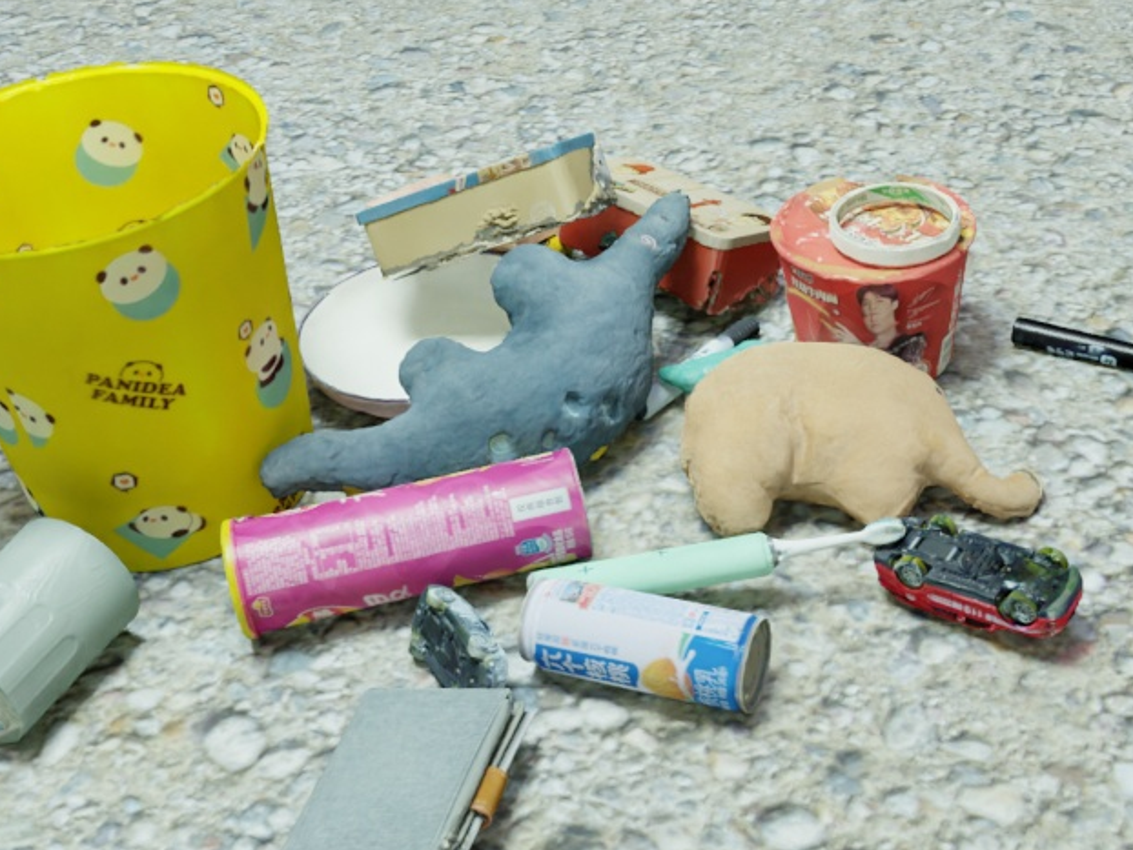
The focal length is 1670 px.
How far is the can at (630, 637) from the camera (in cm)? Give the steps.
Edge pixels: (521, 615), (767, 666)
True size across the line of sight ≈ 13.9 cm
Size in pixels = √((767 - 521)² + (666 - 615)²) = 251 px
Depth = focal length × true size / size in pixels = 1670 × 13.9 / 251 = 92.5 cm
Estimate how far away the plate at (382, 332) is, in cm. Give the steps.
Edge pixels: (299, 328), (509, 328)
True size across the line of sight ≈ 15.1 cm
Size in pixels = 509 - 299 = 210 px
Depth = focal length × true size / size in pixels = 1670 × 15.1 / 210 = 120.1 cm
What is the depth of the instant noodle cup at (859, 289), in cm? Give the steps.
Edge pixels: (771, 240), (974, 240)
True size across the line of sight ≈ 14.0 cm
Size in pixels = 974 - 771 = 203 px
Depth = focal length × true size / size in pixels = 1670 × 14.0 / 203 = 115.2 cm
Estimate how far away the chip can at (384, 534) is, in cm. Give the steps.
Edge pixels: (226, 581), (583, 494)
True size across the line of sight ≈ 22.0 cm
Size in pixels = √((583 - 226)² + (581 - 494)²) = 367 px
Depth = focal length × true size / size in pixels = 1670 × 22.0 / 367 = 100.1 cm
